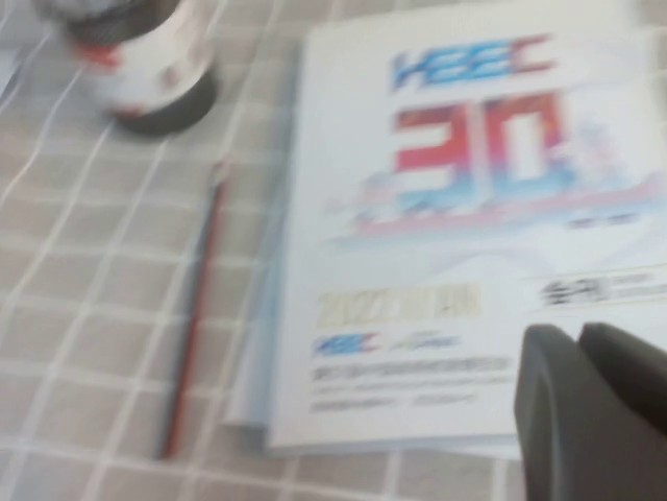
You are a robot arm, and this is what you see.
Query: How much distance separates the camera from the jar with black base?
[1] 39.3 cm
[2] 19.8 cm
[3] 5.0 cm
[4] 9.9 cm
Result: 1
